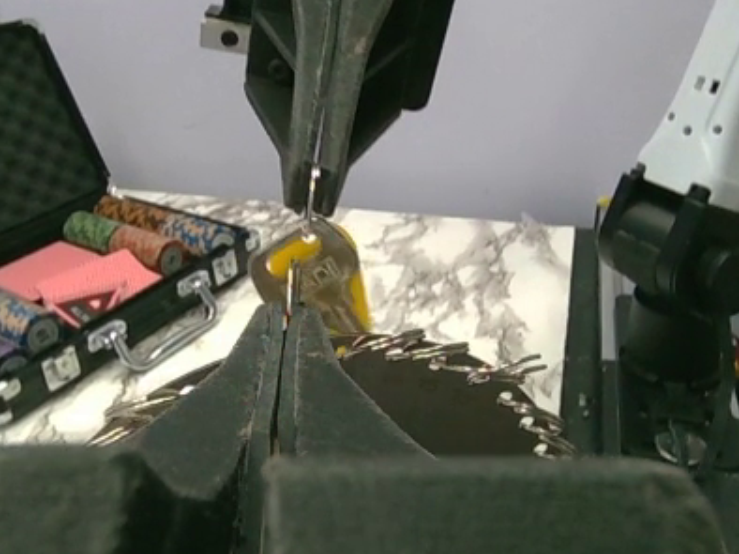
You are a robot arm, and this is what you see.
**Question:** From the camera, how far is the point at (x=100, y=220) (centimetres)?
**Answer:** 71.6 cm.

**Question:** Say which is nearer to the lens: the point at (x=576, y=252) or the point at (x=57, y=17).
**Answer:** The point at (x=576, y=252).

**Question:** which is deeper the point at (x=197, y=160) or the point at (x=681, y=245)
**Answer:** The point at (x=197, y=160).

**Question:** Give me the range from the camera to the point at (x=14, y=261). (Unit: centimetres)
**Answer:** 69.5 cm.

**Question:** How far is the point at (x=503, y=216) from where the picture was taken (centimetres)?
**Answer:** 85.6 cm.

**Question:** How much distance lies between the point at (x=681, y=245) and the point at (x=14, y=261), point to point (centimetres)?
**Answer:** 58.6 cm.

